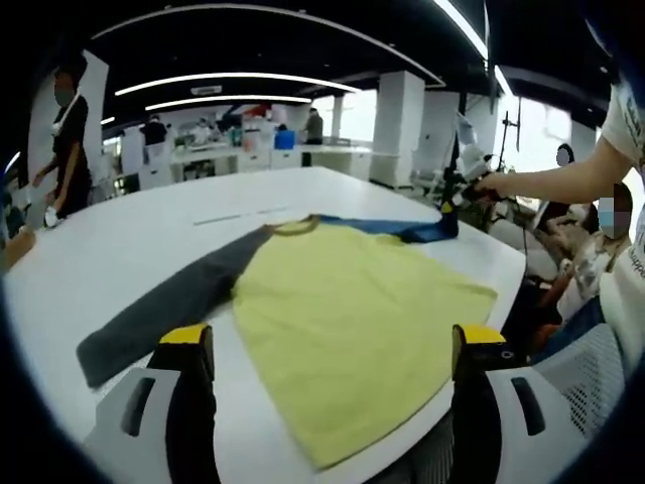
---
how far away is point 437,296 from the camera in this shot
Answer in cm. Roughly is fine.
30

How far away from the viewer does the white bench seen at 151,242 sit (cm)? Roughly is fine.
37

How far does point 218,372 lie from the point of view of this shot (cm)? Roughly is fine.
17

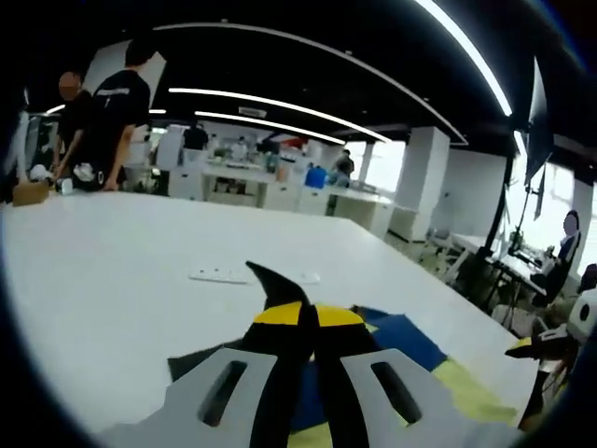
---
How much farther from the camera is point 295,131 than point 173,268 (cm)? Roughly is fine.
528

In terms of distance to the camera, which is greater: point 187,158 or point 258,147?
point 258,147

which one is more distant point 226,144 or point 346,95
point 226,144

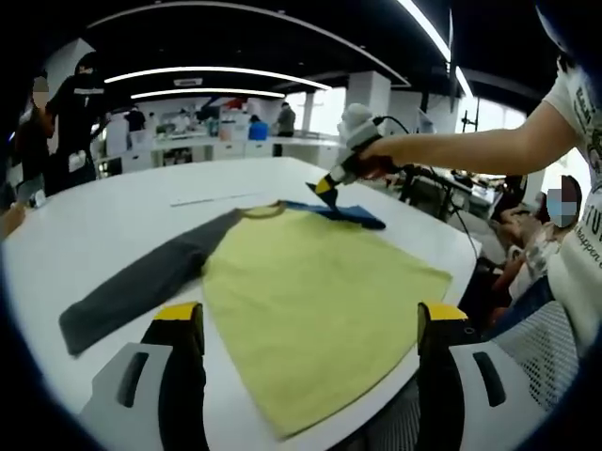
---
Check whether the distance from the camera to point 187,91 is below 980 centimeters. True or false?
true

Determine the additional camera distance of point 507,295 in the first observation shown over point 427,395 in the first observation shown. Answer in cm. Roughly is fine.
13

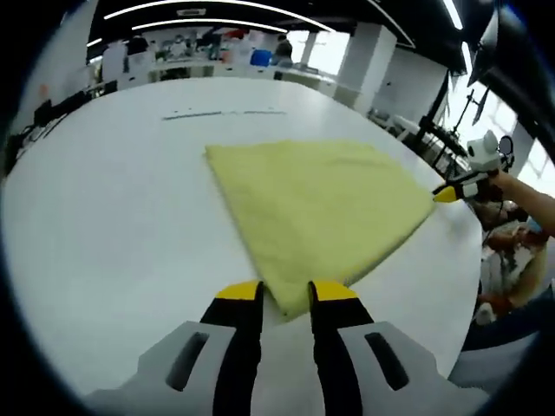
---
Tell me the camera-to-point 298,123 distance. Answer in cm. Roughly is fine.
39

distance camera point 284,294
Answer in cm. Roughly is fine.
12

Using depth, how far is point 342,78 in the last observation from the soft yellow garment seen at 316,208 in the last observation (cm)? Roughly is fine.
460

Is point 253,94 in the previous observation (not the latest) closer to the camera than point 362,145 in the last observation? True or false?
false

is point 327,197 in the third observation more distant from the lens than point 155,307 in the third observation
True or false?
true

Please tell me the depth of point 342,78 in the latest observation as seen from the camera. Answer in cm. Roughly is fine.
346

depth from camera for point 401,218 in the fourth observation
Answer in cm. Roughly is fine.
23

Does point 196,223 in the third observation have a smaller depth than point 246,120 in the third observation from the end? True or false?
true

